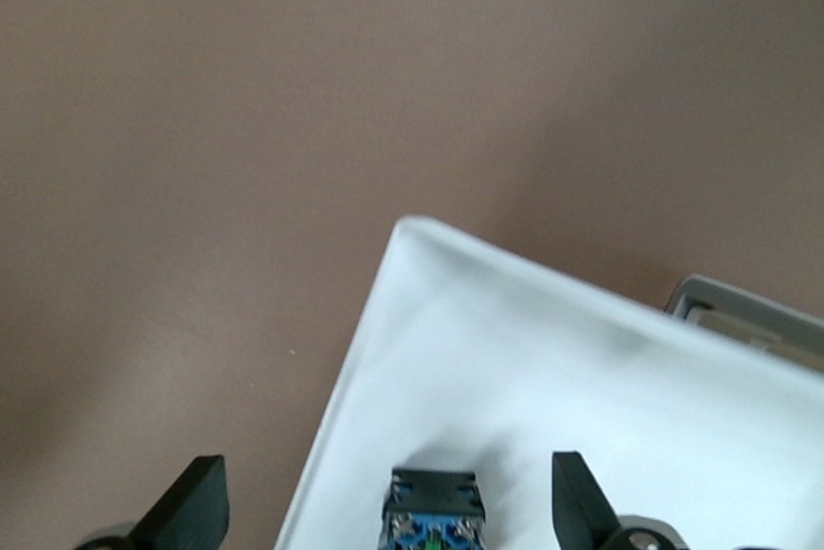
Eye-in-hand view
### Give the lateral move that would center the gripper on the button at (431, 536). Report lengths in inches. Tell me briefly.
About 0.5 in right, I think.

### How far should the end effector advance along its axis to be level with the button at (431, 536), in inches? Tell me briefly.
Roughly 0.8 in.

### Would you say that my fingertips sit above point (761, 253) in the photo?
No.

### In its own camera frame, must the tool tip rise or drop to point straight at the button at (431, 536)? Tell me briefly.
In the picture, down.

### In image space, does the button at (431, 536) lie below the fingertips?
Yes.

